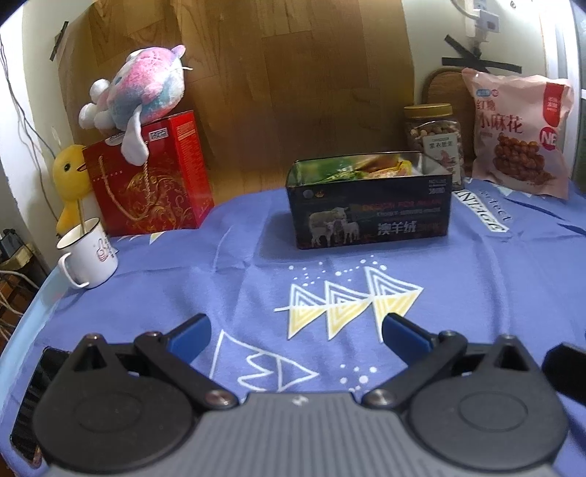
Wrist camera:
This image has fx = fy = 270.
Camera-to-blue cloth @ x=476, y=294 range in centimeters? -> 22.7
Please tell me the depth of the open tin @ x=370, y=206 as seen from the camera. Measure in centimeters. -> 30.2
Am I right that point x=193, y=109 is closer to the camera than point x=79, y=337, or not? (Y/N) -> N
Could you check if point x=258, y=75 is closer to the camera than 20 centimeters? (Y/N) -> N
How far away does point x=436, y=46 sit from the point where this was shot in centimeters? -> 36.2
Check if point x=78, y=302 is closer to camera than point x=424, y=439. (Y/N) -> N
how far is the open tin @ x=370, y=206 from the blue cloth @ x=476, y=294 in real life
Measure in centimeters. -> 15.3
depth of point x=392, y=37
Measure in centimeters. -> 34.8
